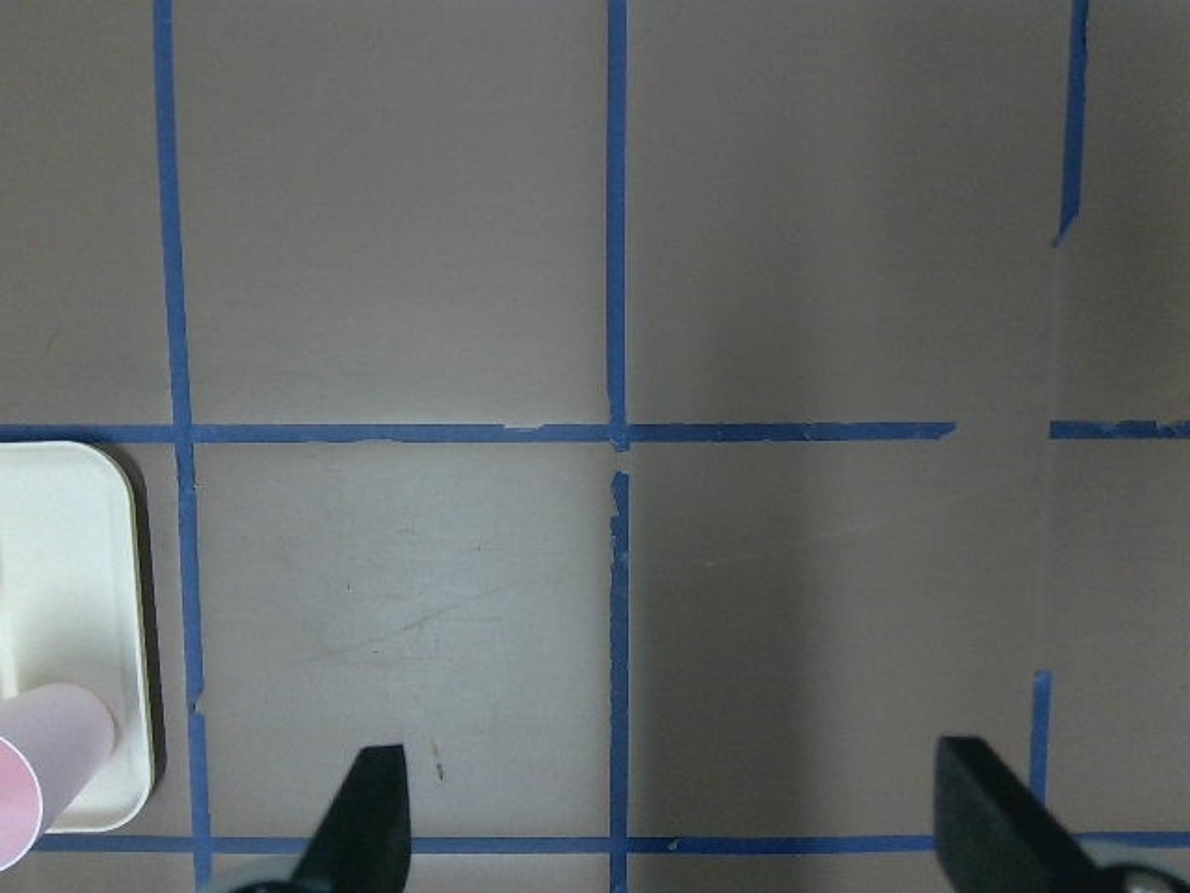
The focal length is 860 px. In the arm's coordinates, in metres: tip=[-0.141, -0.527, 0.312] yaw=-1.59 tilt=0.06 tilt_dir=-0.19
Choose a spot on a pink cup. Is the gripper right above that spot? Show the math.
Pink cup: at (56, 726)
Where the gripper would land: (622, 521)
Error right in the image ≈ -0.294 m
Error up in the image ≈ -0.094 m
Image right, in the arm's axes = (cos(yaw), sin(yaw)) = (cos(-1.59), sin(-1.59)) = (-0.019, -1.000)
Image up, in the arm's axes = (-sin(yaw), cos(yaw)) = (1.000, -0.019)
Move = error right * image right + error up * image up = -0.294 * (-0.019, -1.000) + (-0.094) * (1.000, -0.019) = (-0.088, 0.296) m
New position = tip + move = (-0.141, -0.527) + (-0.088, 0.296) = (-0.229, -0.231) m
Distance to move = sqrt((-0.088)^2 + 0.296^2) = 0.309 m
Lined up (within 0.02 m)? 0.309 >= 0.02, so no
